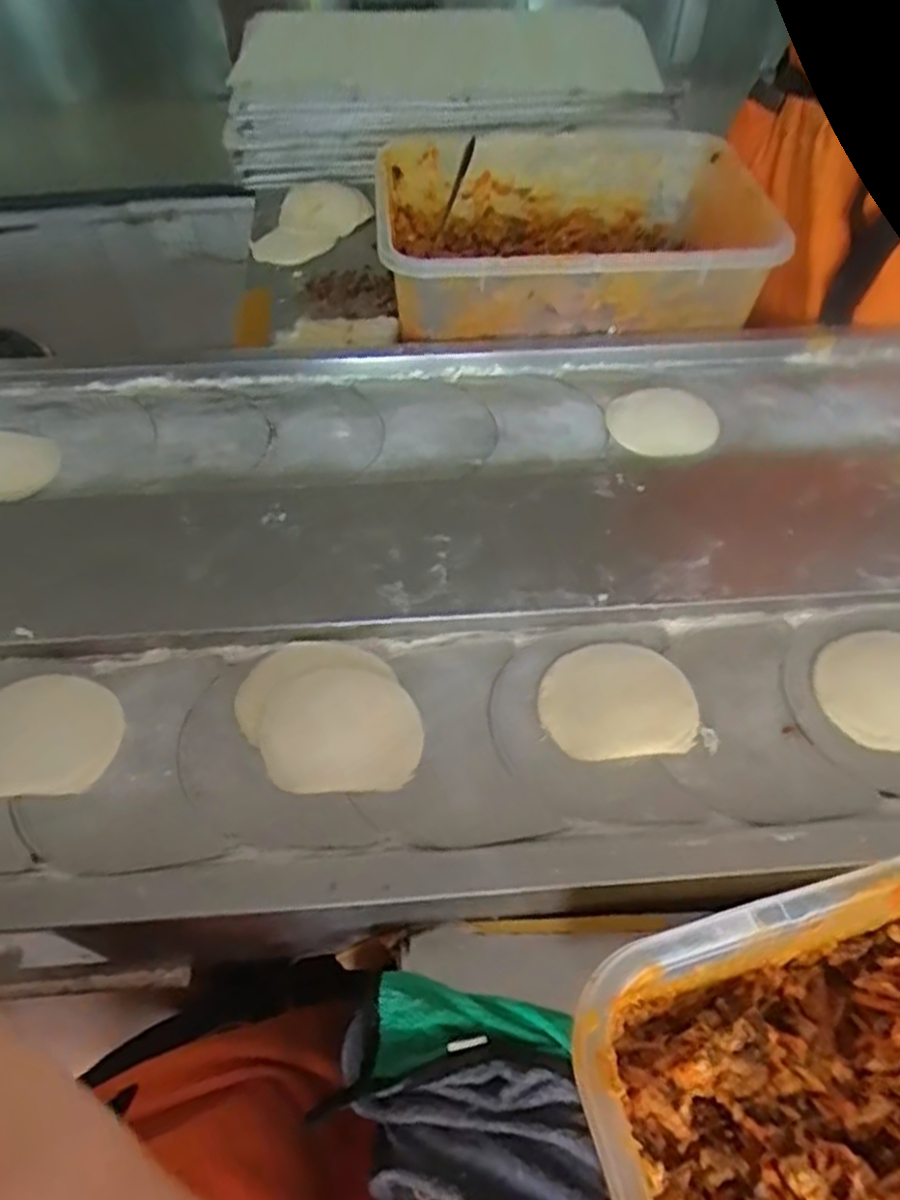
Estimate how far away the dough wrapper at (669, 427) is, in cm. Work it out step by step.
Edge pixels: (606, 427), (718, 418)
True size ≈ 10.0 cm
Size in the image = sqrt((718 - 606)^2 + (427 - 418)^2) = 112 px
Focal length ≈ 740 px
Depth = focal length * true size / size in the image = 740 * 10.0 / 112 = 66.1 cm
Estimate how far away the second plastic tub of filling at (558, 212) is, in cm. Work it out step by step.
Edge pixels: (377, 244), (789, 228)
True size ≈ 42.6 cm
Size in the image = sqrt((789 - 377)^2 + (244 - 228)^2) = 412 px
Depth = focal length * true size / size in the image = 740 * 42.6 / 412 = 76.5 cm
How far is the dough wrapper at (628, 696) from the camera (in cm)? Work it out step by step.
Edge pixels: (536, 703), (698, 703)
True size ≈ 10.7 cm
Size in the image = 698 - 536 = 162 px
Depth = focal length * true size / size in the image = 740 * 10.7 / 162 = 48.9 cm
